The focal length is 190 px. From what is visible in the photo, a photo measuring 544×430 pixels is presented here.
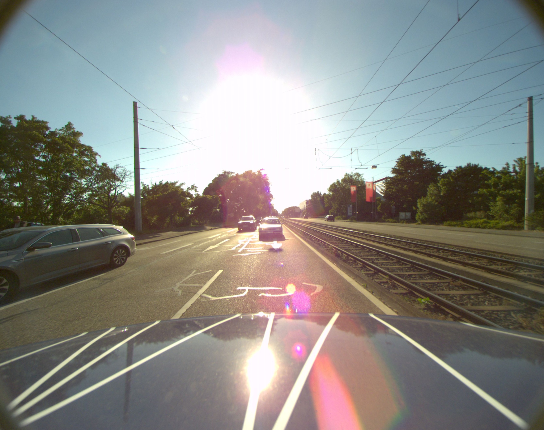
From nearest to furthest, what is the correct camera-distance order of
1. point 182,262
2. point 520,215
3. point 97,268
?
1. point 97,268
2. point 182,262
3. point 520,215

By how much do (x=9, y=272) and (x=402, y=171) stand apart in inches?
1898

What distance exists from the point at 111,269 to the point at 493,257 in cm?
1337

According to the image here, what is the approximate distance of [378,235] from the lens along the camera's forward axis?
1482 centimetres

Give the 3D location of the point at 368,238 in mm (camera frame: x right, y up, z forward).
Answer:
(6995, -1569, 13972)

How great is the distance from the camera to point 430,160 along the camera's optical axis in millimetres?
37383

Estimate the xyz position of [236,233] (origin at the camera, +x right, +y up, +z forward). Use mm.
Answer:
(-3600, -1621, 18982)

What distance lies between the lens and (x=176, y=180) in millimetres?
47706

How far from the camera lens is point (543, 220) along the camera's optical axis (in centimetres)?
1551

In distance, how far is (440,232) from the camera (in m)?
18.1

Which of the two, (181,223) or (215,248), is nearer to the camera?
(215,248)

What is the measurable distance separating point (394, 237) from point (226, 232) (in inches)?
592

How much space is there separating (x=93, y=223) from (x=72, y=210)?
5.80 ft

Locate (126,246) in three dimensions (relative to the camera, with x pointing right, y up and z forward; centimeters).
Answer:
(-511, -102, 666)

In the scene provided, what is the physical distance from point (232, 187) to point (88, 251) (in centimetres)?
4742

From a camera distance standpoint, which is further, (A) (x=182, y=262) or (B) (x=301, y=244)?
(B) (x=301, y=244)

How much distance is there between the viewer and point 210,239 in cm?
1433

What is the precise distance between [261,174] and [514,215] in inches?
2499

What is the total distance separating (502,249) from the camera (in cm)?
896

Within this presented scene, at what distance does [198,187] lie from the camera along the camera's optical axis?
30055 millimetres

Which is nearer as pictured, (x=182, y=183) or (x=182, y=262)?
(x=182, y=262)

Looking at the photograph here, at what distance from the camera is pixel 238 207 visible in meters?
51.1

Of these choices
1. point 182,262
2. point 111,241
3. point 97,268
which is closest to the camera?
point 97,268
